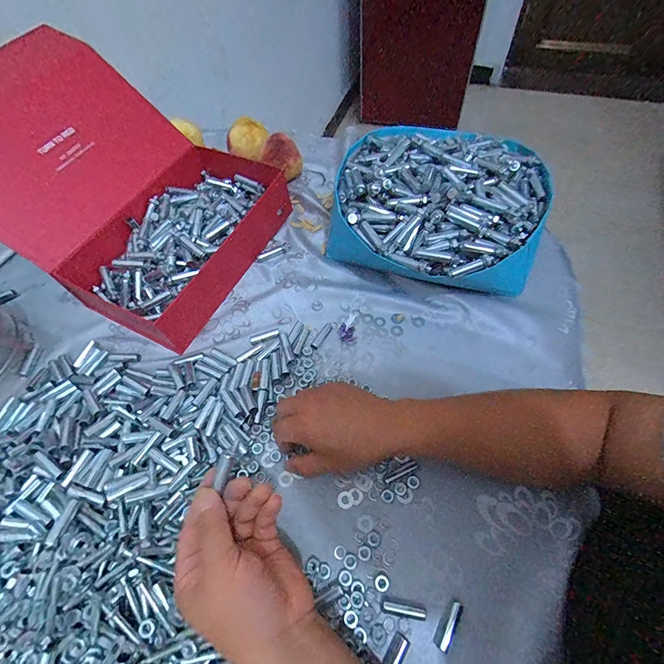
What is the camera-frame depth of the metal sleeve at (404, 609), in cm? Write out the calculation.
Edge pixels: (381, 604), (426, 615)
Actual size across the view ≈ 4.3 cm
Apparent size = sqrt((426 - 381)^2 + (615 - 604)^2) = 46 px
Focal length ≈ 360 px
Distance = focal length * actual size / apparent size = 360 * 4.3 / 46 = 33.7 cm
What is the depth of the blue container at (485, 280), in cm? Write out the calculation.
Edge pixels: (333, 185), (546, 223)
Actual size across the view ≈ 30.8 cm
Apparent size = sqrt((546 - 333)^2 + (223 - 185)^2) = 216 px
Distance = focal length * actual size / apparent size = 360 * 30.8 / 216 = 51.3 cm
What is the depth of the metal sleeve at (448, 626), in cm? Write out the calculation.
Edge pixels: (457, 599), (439, 650)
Actual size across the view ≈ 4.8 cm
Apparent size = sqrt((457 - 439)^2 + (650 - 599)^2) = 54 px
Distance = focal length * actual size / apparent size = 360 * 4.8 / 54 = 32.0 cm
